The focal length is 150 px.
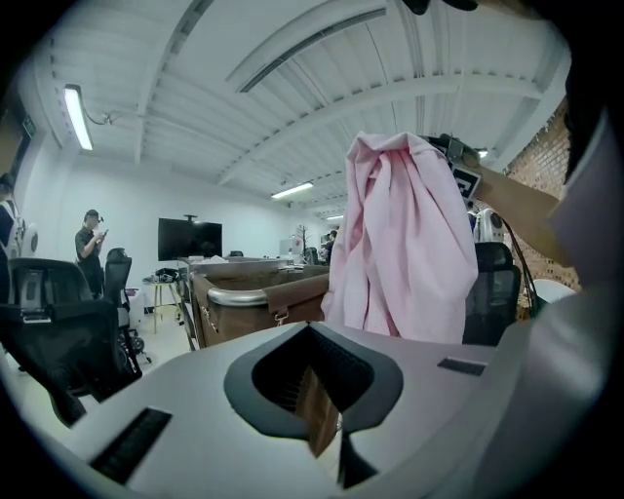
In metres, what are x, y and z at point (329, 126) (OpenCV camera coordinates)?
(0.269, -1.764, 1.799)

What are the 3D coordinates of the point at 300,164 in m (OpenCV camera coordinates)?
(-0.206, -1.720, 2.842)

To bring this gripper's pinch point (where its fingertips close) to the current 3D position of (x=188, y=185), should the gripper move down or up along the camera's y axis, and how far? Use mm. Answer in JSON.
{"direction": "up", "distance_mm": 1333}

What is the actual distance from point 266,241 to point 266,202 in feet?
3.915

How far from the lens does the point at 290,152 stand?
95.36 inches

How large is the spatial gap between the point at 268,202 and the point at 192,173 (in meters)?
2.257

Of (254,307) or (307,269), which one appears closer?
(254,307)

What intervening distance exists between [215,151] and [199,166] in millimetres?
680

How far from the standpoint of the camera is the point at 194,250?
2.276 meters

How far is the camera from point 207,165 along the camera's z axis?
7.979 feet

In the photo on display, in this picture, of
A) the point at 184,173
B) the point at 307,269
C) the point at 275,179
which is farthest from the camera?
the point at 275,179

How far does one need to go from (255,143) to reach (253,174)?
109.0 centimetres

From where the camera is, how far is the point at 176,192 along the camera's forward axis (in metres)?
2.254

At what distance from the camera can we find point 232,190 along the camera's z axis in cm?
335.0

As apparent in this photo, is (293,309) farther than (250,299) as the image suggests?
Yes

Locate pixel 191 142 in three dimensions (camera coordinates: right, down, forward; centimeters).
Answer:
(-195.2, -170.4, 171.6)

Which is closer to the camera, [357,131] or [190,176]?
[357,131]

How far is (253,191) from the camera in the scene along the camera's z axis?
153.07 inches

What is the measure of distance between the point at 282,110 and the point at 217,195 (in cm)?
244.8

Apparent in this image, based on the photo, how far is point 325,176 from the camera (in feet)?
11.264

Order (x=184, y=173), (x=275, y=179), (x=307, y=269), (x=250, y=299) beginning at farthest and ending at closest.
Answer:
(x=275, y=179)
(x=184, y=173)
(x=307, y=269)
(x=250, y=299)

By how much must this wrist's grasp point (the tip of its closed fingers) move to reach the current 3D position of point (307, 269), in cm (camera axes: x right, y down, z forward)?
(-2.1, 4.7, 52.1)

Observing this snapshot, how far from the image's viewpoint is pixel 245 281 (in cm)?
47.1

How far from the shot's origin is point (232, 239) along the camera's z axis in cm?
335.9

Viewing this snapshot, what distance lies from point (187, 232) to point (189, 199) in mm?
872

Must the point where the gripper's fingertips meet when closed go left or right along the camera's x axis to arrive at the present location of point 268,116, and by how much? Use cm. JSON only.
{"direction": "left", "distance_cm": 57.4}

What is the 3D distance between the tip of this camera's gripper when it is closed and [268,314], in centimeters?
15.3
